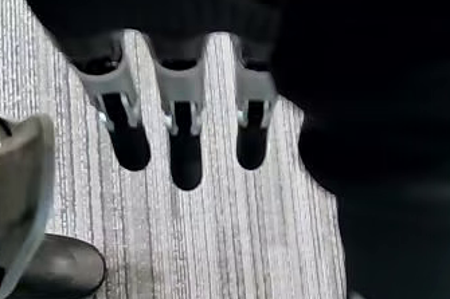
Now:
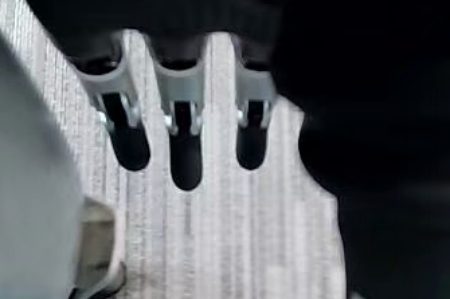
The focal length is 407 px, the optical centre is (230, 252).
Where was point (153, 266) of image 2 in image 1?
[138, 254]
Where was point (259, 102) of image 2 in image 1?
on the gripper
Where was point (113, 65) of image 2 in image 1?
on the gripper
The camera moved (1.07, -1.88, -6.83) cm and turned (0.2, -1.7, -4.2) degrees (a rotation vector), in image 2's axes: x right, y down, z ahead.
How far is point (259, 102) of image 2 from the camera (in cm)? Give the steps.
Same point in image 1: it moves with the camera, so can't triangulate
Estimated depth ≈ 13.6 cm
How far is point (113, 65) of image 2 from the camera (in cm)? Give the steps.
Same point in image 1: it moves with the camera, so can't triangulate
Estimated depth ≈ 11.3 cm
